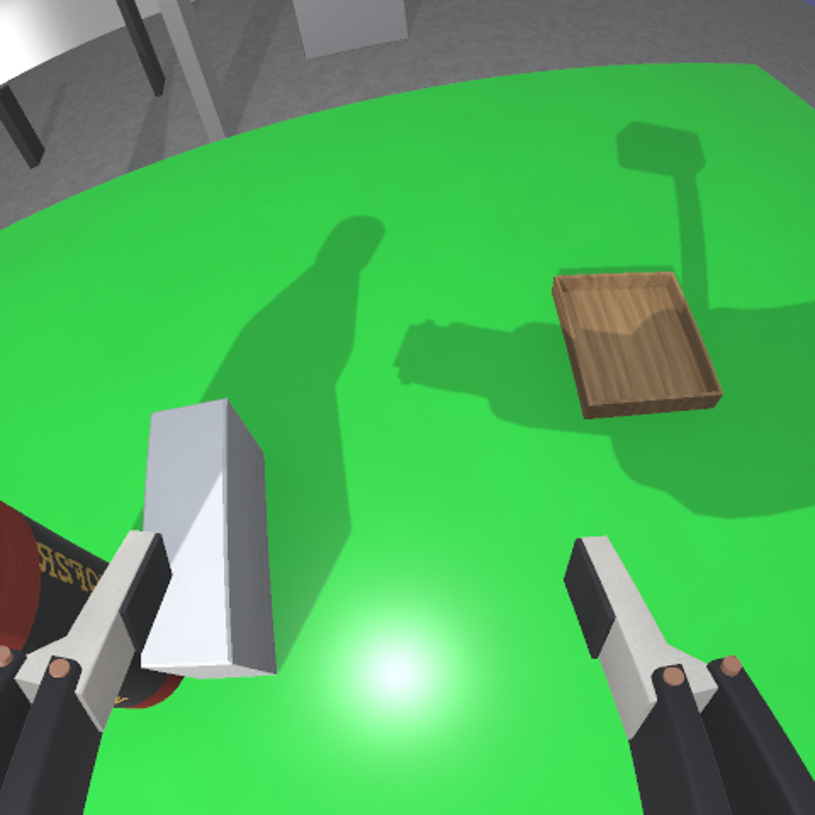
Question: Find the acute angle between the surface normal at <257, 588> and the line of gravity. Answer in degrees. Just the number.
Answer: 90

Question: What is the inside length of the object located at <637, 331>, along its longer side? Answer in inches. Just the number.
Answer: 3.2

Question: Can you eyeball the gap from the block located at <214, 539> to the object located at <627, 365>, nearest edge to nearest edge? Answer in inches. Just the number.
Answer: 6.3

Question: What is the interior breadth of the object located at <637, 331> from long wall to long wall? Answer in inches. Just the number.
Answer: 2.8

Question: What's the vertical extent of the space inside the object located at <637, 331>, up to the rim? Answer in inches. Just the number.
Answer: 0.5

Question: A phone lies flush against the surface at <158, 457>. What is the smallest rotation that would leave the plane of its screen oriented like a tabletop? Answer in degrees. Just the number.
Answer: 0

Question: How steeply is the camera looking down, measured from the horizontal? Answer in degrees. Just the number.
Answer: 59

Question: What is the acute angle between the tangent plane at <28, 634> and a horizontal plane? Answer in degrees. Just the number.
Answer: 89

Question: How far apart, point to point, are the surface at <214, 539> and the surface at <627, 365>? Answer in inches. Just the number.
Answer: 8.6

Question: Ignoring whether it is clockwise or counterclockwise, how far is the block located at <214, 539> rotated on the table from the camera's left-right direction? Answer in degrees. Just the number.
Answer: 81

